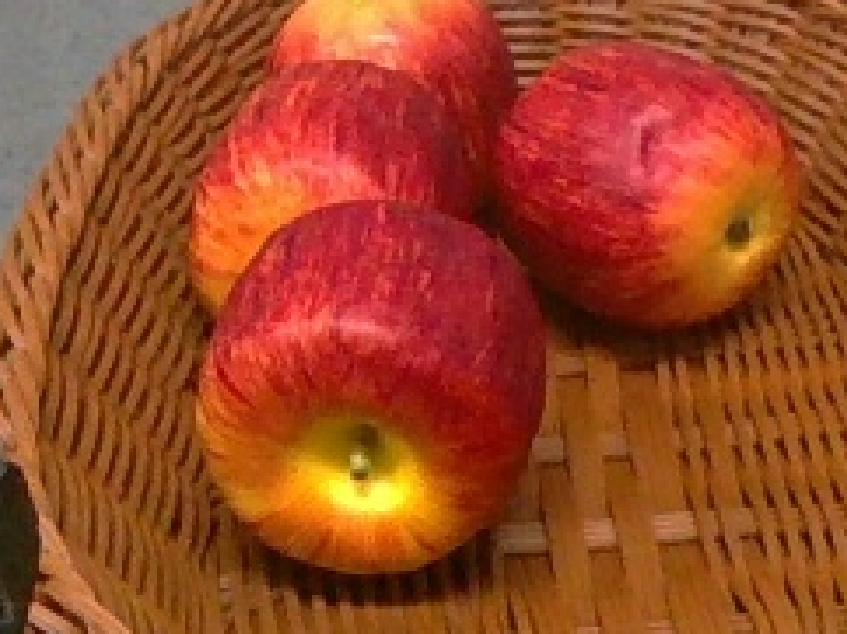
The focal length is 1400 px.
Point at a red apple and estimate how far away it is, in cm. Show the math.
Pixel: (327, 131)
Edge pixels: (193, 210), (450, 116)
Apparent span = √((450 − 193)² + (210 − 116)²) = 274 px
Physical span ≈ 6.3 cm
Depth = focal length × physical span / apparent span = 1400 × 6.3 / 274 = 32.2 cm
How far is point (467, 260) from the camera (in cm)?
26.5
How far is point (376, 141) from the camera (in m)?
0.310
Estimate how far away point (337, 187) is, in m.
0.300
